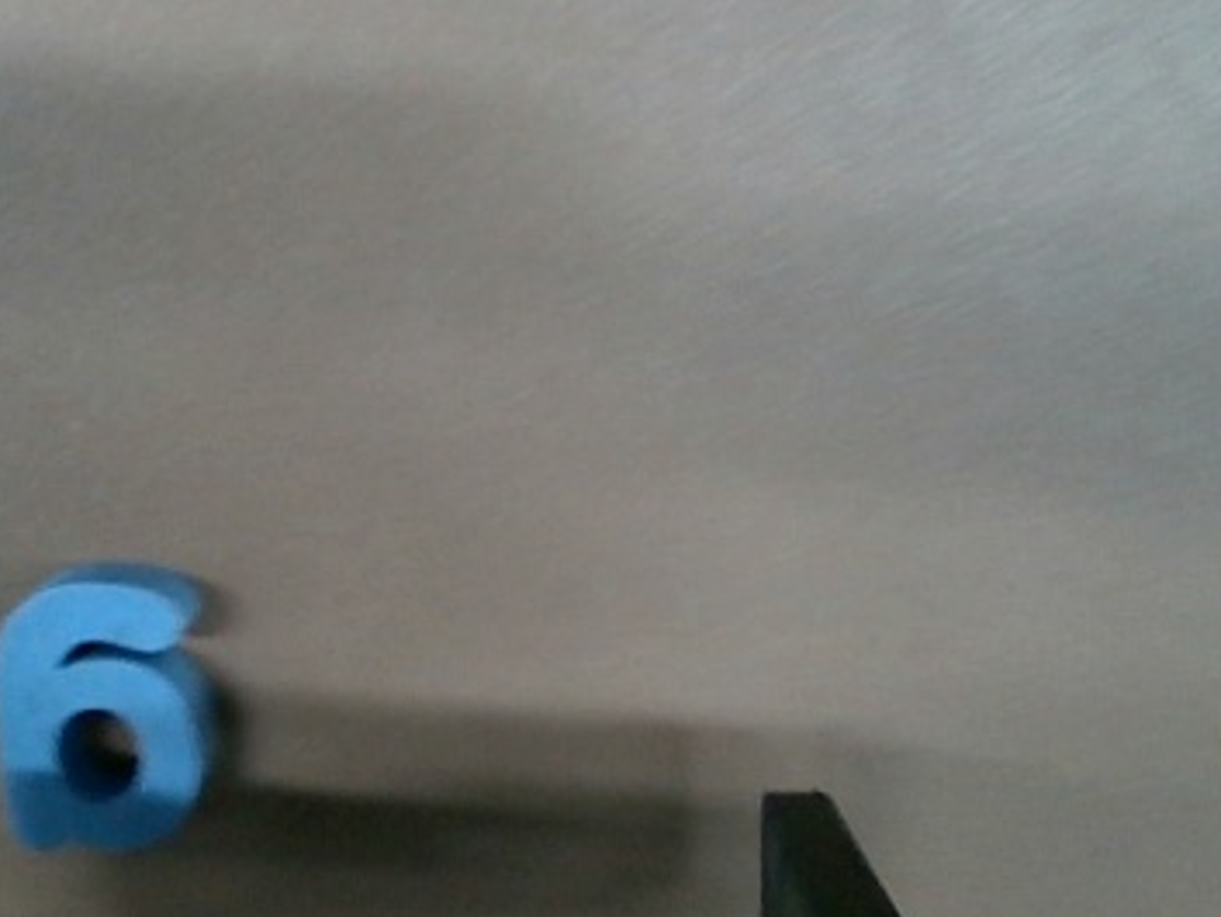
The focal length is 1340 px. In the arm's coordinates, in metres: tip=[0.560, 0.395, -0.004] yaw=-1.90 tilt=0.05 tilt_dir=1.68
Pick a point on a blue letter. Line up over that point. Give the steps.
Blue letter: at (98, 714)
Spot straight below the gripper: (368, 814)
Gap right in the image ≈ -0.032 m
Gap up in the image ≈ 0.014 m
Image right, in the arm's axes = (cos(yaw), sin(yaw)) = (cos(-1.90), sin(-1.90)) = (-0.323, -0.946)
Image up, in the arm's axes = (-sin(yaw), cos(yaw)) = (0.946, -0.323)
Move = gap right · image right + gap up · image up = -0.032 · (-0.323, -0.946) + 0.014 · (0.946, -0.323) = (0.024, 0.026) m
New position = tip + move = (0.560, 0.395) + (0.024, 0.026) = (0.584, 0.421) m
Length of the move = √(0.024² + 0.026²) = 0.035 m
Lined up before the move (within 0.02 m)? 0.035 ≥ 0.02, so no
